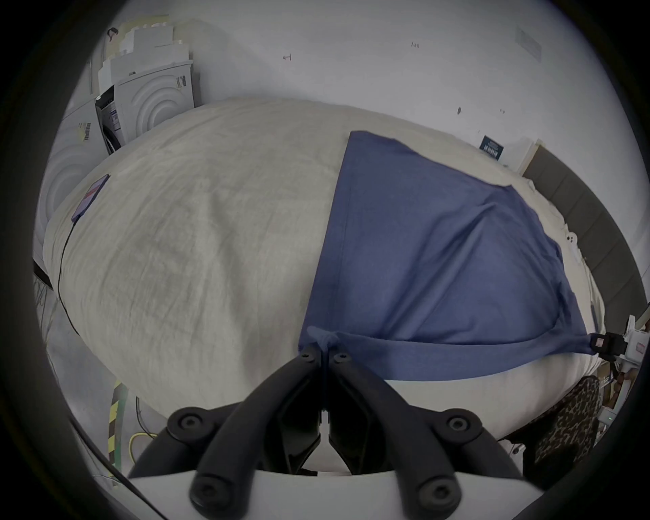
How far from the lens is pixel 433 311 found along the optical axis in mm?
164

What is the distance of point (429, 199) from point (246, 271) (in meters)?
0.269

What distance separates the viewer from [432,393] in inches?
5.13

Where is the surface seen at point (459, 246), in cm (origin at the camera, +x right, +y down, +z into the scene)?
(17.4, -1.8, 21.1)

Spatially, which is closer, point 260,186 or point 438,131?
point 260,186

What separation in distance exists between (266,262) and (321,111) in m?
0.632

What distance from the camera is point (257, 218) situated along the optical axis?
7.72 inches

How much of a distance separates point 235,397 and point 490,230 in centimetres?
39.9

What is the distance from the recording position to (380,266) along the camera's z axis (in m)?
0.180

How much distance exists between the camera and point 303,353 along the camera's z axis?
3.68 inches

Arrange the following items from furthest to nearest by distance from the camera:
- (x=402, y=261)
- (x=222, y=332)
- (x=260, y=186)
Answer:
(x=260, y=186)
(x=402, y=261)
(x=222, y=332)

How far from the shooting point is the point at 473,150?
0.659m

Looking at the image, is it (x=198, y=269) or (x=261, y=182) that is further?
(x=261, y=182)

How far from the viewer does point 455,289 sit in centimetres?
18.1

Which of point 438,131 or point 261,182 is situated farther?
point 438,131

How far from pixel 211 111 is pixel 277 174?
2.291ft

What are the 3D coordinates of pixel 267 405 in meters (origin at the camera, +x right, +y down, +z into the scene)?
(-0.021, 0.051, 0.053)

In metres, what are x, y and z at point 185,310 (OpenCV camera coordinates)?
(-0.118, 0.042, 0.130)

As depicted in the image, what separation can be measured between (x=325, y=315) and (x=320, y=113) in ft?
2.085

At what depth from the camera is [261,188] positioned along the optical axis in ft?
0.749

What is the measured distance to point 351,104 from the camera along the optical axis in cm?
80.4

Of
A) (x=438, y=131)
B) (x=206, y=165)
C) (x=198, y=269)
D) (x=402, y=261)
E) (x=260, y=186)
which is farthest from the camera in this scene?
(x=438, y=131)

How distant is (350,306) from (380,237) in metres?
0.086
